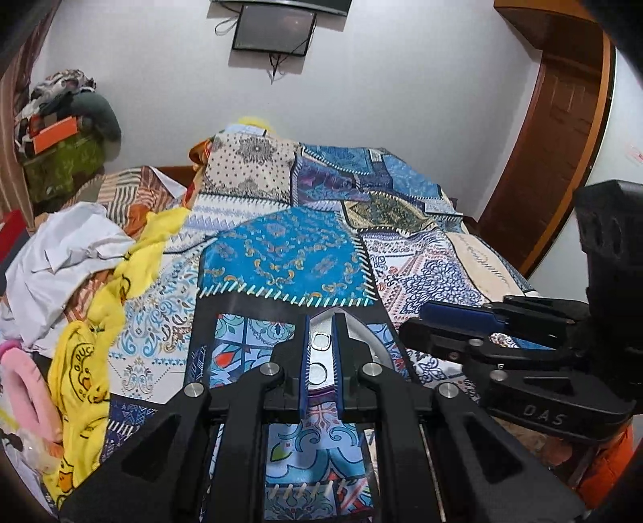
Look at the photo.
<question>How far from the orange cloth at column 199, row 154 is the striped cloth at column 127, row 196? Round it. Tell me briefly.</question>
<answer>Approximately 35 cm.</answer>
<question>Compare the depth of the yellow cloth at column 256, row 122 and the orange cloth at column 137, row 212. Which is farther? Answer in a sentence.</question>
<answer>My answer is the yellow cloth.</answer>
